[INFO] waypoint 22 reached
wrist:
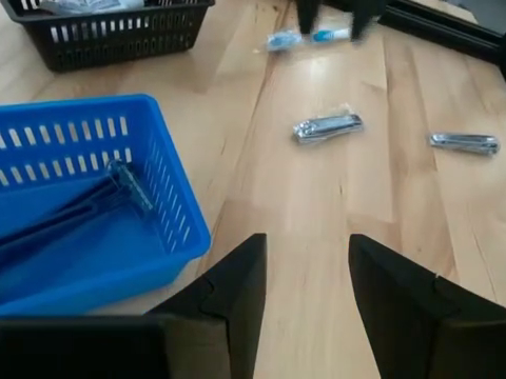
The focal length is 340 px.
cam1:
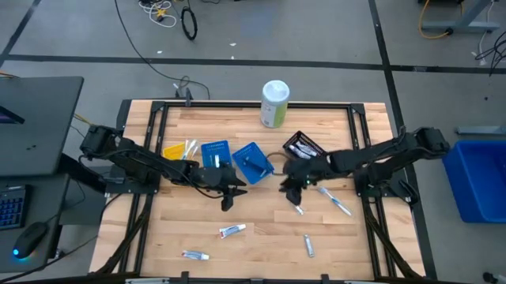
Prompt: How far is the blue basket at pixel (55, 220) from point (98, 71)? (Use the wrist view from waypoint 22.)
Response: approximately 157 mm

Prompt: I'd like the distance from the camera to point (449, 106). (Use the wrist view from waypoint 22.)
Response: approximately 393 mm

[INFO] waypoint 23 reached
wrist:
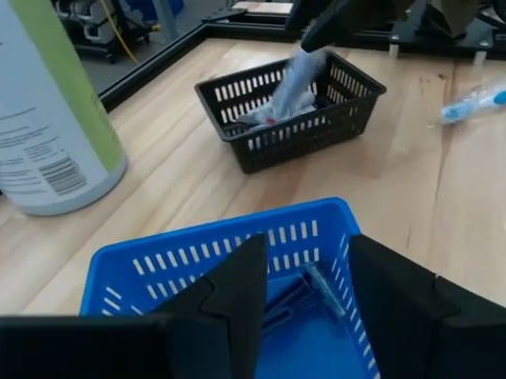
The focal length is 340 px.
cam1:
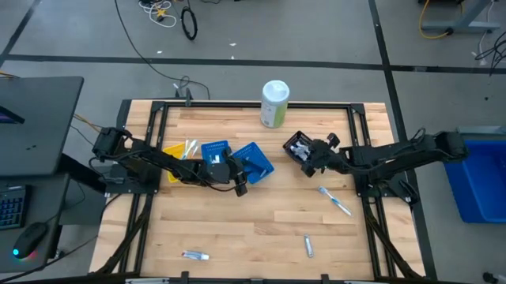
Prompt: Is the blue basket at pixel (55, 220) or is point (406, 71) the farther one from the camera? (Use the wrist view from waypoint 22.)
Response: point (406, 71)

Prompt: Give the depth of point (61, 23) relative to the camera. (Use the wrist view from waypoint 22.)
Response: approximately 256 mm

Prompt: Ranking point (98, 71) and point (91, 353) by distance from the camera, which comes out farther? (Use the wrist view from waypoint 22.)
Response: point (98, 71)

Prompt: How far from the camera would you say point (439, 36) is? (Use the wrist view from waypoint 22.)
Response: approximately 487 mm

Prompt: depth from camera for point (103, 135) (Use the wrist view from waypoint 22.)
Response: approximately 219 mm

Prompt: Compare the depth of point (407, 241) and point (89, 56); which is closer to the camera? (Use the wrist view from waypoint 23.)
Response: point (407, 241)

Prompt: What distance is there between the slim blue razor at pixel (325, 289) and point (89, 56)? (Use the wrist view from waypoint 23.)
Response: approximately 3242 mm

